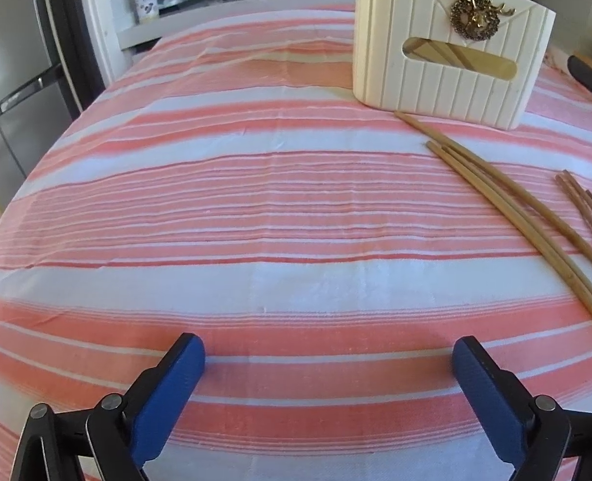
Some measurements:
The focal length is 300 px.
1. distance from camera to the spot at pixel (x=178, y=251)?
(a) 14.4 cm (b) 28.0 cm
(a)
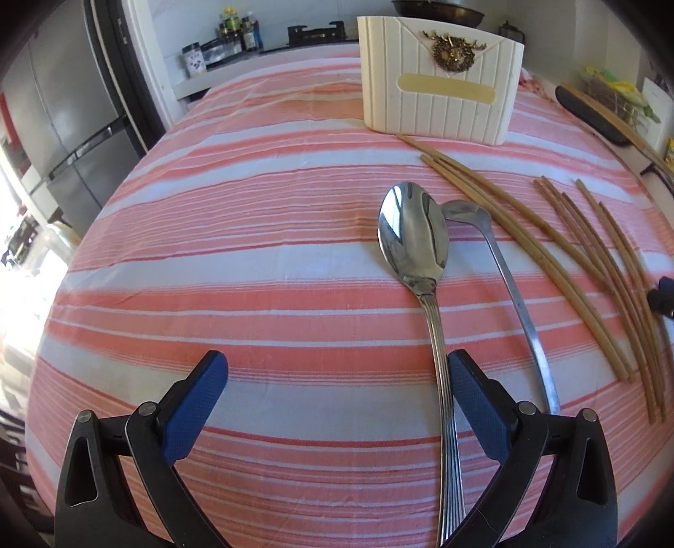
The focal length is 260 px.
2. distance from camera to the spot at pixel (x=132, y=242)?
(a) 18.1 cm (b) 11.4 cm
(a)
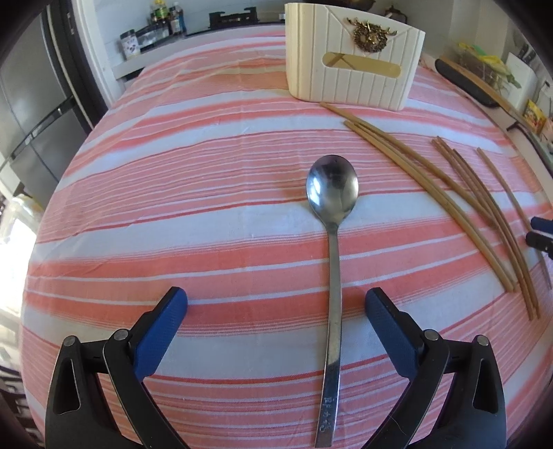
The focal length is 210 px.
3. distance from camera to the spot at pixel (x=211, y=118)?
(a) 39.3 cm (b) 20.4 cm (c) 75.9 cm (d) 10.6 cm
(b)
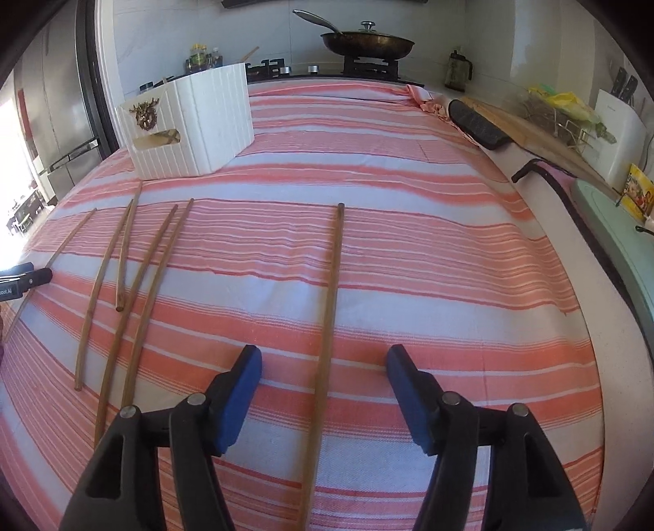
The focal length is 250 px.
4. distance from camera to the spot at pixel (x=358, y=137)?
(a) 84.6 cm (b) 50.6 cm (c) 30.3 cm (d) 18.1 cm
(c)
